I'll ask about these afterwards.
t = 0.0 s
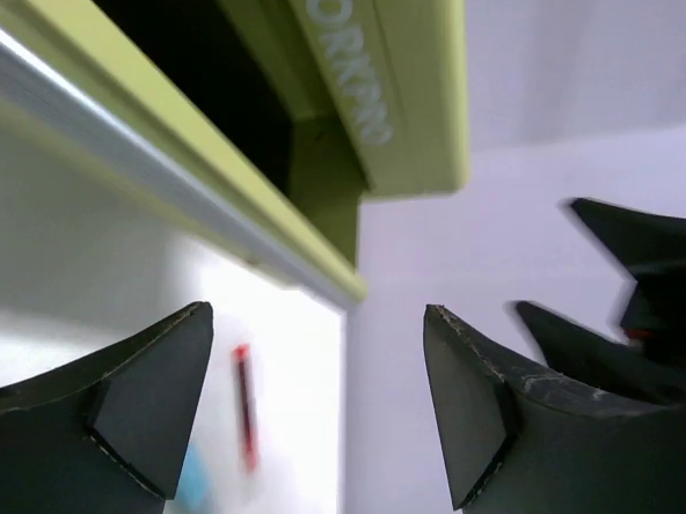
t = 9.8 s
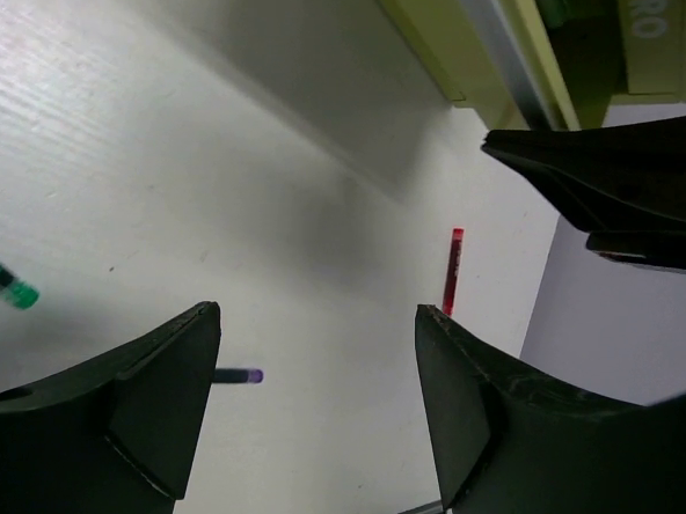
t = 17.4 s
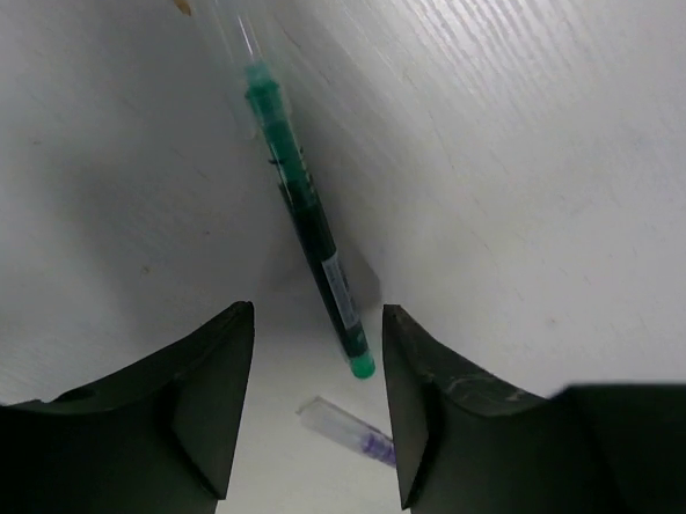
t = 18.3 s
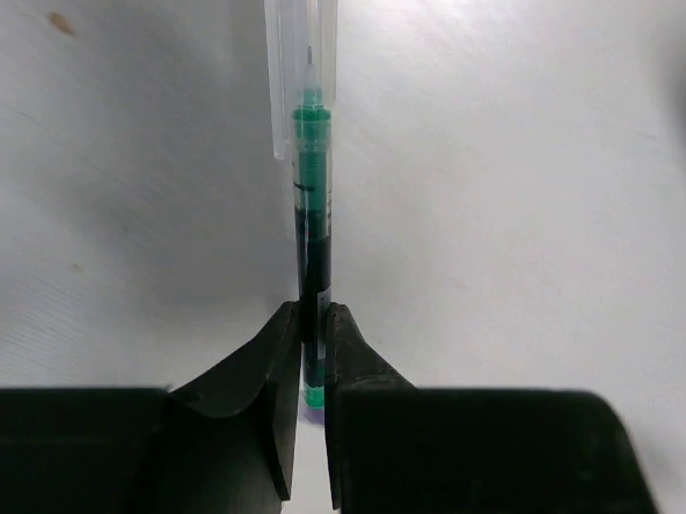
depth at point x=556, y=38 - 134 mm.
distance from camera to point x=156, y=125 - 133 mm.
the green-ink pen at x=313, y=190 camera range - 116 mm.
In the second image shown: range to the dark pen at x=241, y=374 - 283 mm.
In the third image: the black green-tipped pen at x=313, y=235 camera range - 132 mm.
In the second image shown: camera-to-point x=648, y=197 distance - 197 mm.
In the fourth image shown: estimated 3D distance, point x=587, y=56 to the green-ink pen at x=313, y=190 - 95 mm.
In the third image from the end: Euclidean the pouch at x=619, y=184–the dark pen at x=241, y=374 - 229 mm.
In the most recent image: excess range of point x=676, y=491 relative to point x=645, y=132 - 187 mm.
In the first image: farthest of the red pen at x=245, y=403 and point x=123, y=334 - The red pen at x=245, y=403.
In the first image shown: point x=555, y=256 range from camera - 751 mm.
